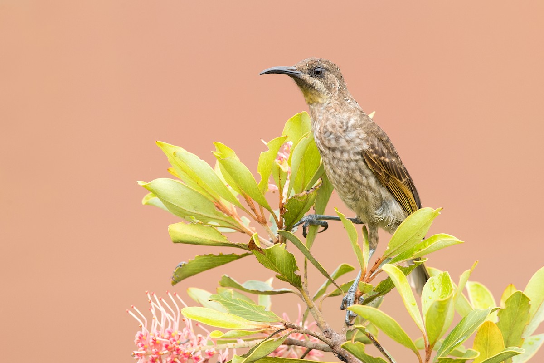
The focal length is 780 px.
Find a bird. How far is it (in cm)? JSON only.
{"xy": [355, 159], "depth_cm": 46.0}
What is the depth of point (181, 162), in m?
0.34
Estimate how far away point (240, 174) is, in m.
0.34
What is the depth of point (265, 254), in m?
0.33
